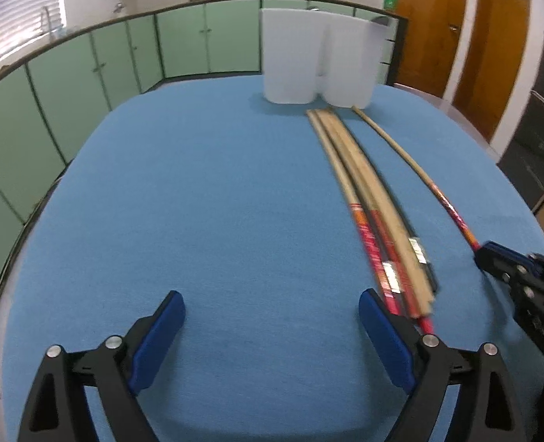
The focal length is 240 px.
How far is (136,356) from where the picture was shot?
6.2cm

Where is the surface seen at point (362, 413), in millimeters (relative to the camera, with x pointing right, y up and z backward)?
(44, -93, -81)

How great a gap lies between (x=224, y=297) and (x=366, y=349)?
0.264ft

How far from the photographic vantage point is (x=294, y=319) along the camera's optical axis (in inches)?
4.50

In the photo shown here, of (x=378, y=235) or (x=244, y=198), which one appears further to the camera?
(x=244, y=198)

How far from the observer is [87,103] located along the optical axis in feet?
3.174

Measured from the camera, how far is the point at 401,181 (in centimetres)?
18.6

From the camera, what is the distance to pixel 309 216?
158mm

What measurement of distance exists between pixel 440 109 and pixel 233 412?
2.643 metres

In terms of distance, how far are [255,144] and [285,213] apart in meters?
0.086

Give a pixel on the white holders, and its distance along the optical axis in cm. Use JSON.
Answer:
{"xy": [320, 62], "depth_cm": 23.1}

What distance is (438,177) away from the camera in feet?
0.640

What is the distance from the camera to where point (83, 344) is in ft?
0.305

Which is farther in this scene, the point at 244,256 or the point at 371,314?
the point at 244,256

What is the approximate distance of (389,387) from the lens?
8.9 centimetres

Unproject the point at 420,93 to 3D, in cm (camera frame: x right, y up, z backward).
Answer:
(160.9, 139.1, -195.7)

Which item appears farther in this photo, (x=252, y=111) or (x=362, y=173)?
(x=252, y=111)

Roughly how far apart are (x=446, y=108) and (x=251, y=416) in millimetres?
2802
